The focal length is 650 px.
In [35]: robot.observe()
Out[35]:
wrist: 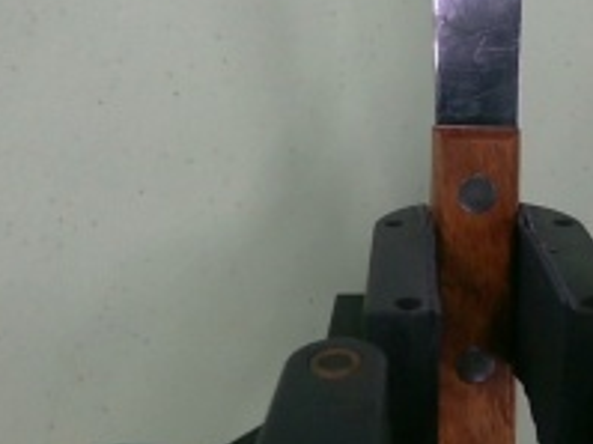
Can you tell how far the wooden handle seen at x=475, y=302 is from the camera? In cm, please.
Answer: 9.2 centimetres
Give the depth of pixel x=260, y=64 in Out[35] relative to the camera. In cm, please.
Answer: 13.8 centimetres
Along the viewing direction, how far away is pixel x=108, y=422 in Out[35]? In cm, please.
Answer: 12.7 centimetres
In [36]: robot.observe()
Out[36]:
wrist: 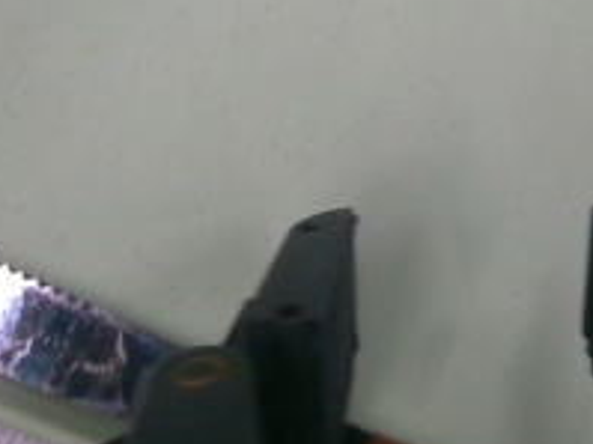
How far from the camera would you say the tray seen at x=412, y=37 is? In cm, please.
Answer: 14.4 centimetres
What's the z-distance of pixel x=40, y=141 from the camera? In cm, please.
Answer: 13.3 centimetres
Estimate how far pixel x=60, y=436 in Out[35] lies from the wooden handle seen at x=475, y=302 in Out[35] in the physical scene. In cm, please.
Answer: 8.0 centimetres
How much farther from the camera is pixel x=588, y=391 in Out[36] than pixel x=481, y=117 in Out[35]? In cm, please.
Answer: 4.0 centimetres
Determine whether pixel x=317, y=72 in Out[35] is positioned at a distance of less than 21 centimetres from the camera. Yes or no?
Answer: yes
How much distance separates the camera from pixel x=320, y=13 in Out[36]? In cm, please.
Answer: 14.3 centimetres
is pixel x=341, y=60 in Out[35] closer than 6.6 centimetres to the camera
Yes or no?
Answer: no
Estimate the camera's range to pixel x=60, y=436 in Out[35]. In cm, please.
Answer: 12.6 centimetres
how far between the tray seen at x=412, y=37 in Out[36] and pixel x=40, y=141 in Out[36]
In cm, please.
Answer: 7.9 centimetres
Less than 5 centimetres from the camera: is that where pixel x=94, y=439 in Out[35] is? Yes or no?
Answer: no
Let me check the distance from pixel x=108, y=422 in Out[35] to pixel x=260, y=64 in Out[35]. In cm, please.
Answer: 7.5 centimetres
